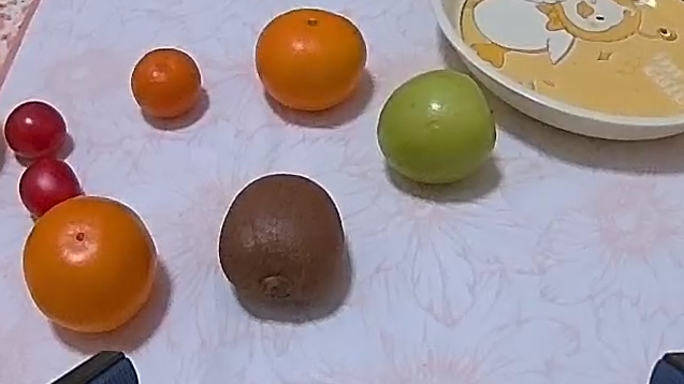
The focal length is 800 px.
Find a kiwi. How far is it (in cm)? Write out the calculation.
Pixel: (284, 242)
Edge pixels: (277, 303), (289, 175)
Apparent span = sqrt((289 - 277)**2 + (303 - 175)**2) = 129 px
Actual span ~ 5.6 cm
Depth = focal length * actual span / apparent span = 800 * 5.6 / 129 = 34.7 cm
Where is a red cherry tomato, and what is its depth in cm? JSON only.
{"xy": [33, 132], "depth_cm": 38.3}
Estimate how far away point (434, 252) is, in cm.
36.6
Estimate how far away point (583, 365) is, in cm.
33.0
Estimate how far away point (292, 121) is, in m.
0.42
